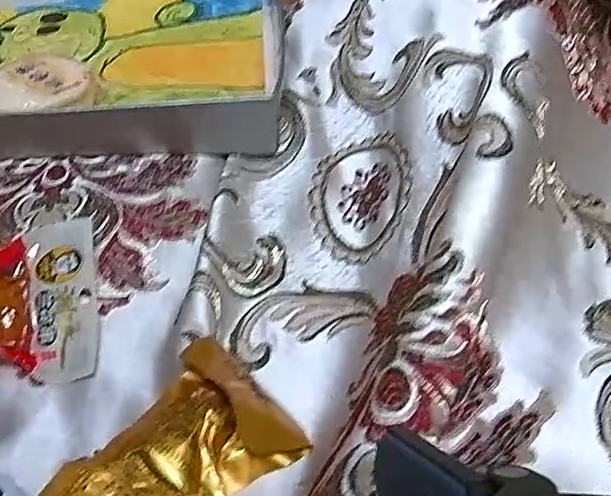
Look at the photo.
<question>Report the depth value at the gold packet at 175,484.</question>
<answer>8.4 inches</answer>
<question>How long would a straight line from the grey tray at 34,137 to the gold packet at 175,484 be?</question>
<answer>8.7 inches</answer>
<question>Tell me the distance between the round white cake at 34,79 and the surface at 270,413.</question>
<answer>10.8 inches</answer>
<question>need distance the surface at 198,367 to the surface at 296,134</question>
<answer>6.6 inches</answer>
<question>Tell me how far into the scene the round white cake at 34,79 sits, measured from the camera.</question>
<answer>15.0 inches</answer>
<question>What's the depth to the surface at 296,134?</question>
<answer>14.6 inches</answer>
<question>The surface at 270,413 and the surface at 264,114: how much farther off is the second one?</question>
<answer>4.3 inches</answer>
